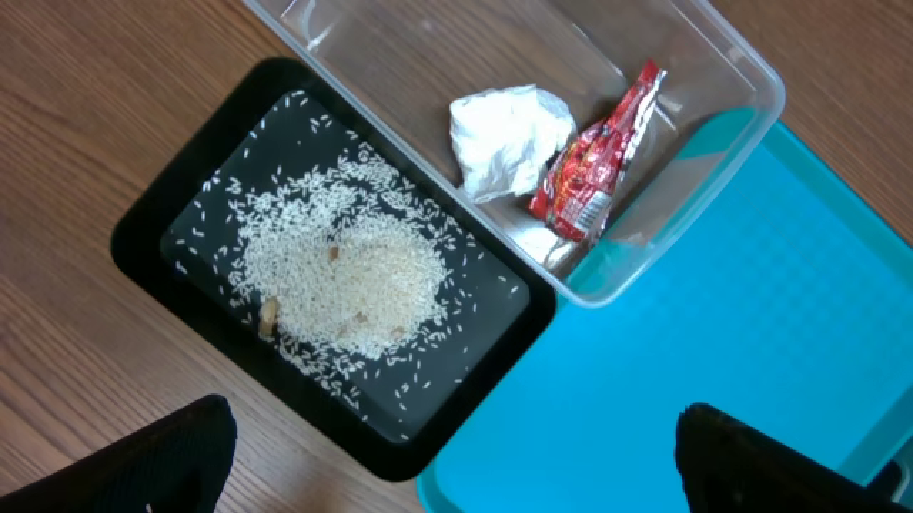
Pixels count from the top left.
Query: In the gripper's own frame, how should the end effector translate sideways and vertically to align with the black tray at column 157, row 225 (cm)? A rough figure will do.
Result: 22 left; 5 down
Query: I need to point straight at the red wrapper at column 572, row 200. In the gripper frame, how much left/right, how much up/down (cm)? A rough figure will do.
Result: 8 right; 4 down
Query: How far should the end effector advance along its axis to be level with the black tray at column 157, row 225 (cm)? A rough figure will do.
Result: 24
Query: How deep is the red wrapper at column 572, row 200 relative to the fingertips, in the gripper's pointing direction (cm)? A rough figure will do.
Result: 25
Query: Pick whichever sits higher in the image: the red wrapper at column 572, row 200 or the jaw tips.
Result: the red wrapper at column 572, row 200
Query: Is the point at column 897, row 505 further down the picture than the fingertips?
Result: yes
